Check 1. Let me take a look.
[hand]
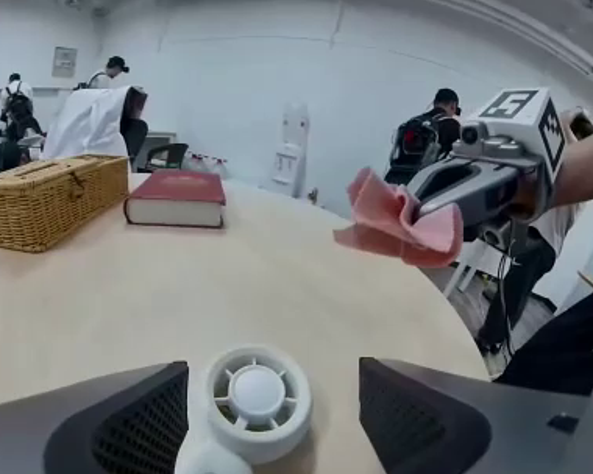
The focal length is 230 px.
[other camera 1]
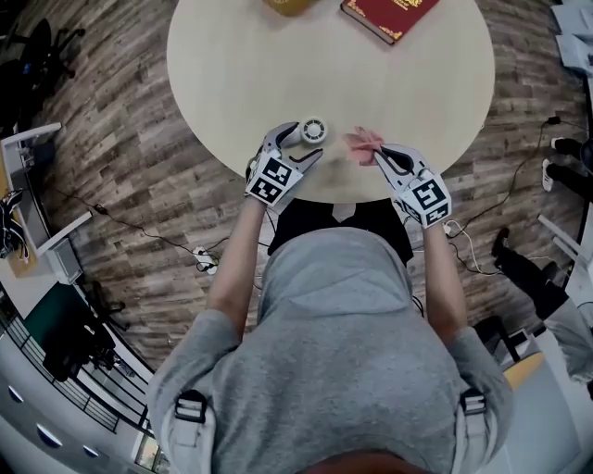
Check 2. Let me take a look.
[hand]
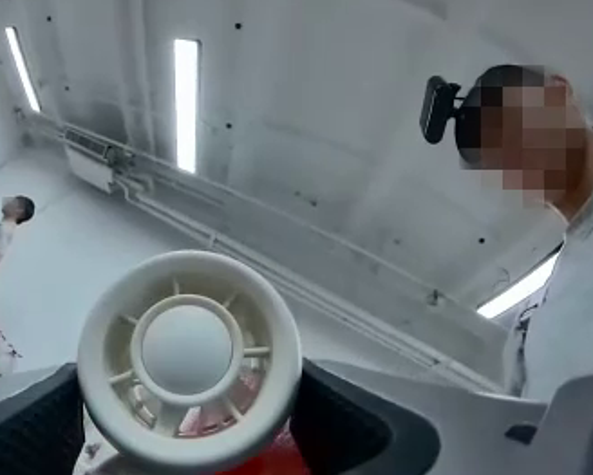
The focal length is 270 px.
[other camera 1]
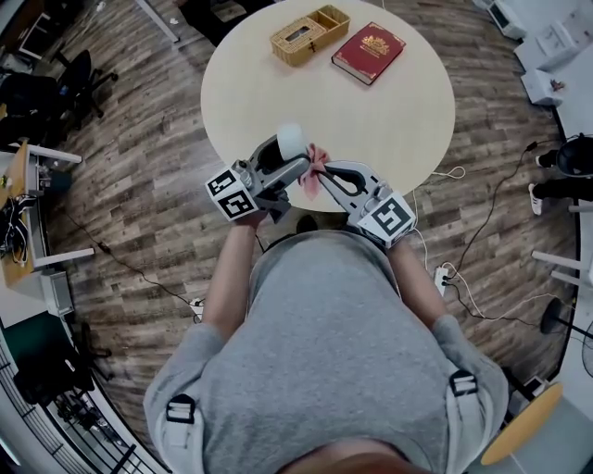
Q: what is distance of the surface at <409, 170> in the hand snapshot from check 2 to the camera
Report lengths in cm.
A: 279.8 centimeters
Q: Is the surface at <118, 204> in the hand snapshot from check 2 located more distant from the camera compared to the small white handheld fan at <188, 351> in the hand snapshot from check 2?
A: Yes
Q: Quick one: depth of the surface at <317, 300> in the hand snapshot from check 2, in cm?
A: 298.8 centimeters
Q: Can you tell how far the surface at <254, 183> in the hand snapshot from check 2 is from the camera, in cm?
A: 343.0 centimeters
